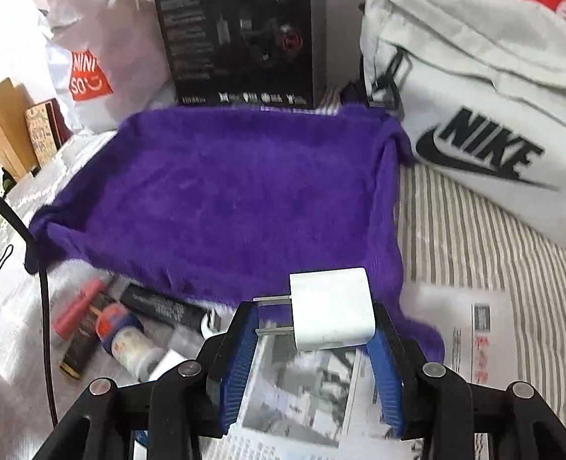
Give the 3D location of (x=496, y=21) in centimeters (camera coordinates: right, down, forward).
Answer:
(18.4, -19.0, 17.6)

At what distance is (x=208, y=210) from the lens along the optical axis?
0.908 ft

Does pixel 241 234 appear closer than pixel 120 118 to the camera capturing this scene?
Yes

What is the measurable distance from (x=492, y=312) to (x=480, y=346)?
2.8cm

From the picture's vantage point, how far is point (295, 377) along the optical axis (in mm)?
180

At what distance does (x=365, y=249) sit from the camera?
0.752ft

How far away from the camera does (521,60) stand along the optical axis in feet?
0.59

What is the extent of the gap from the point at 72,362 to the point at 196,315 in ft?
0.38

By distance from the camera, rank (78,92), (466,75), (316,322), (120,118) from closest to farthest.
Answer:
(316,322) → (466,75) → (78,92) → (120,118)

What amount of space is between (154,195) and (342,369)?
0.24m

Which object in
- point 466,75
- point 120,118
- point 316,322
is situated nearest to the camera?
point 316,322

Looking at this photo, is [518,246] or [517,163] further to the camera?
[518,246]

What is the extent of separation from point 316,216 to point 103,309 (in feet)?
0.64

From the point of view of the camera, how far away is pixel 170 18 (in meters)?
0.32

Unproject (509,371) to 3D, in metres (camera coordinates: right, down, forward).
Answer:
(0.152, 0.098, 0.150)

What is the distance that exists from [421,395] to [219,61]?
0.42 meters

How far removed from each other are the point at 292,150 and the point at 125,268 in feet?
0.66

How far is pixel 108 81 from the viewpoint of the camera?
0.33 meters

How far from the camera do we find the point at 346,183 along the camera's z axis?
0.28 metres

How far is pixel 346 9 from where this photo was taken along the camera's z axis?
1.101 ft

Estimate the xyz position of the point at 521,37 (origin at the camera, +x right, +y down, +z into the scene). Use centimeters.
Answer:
(21.1, -17.9, 17.3)

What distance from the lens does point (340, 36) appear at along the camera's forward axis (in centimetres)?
37.0

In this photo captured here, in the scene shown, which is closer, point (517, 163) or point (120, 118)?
point (517, 163)
